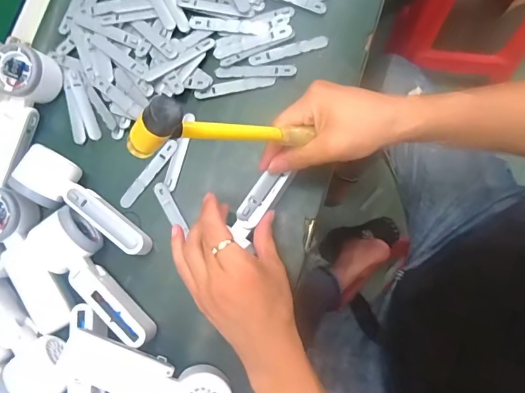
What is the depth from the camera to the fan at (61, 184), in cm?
43.6
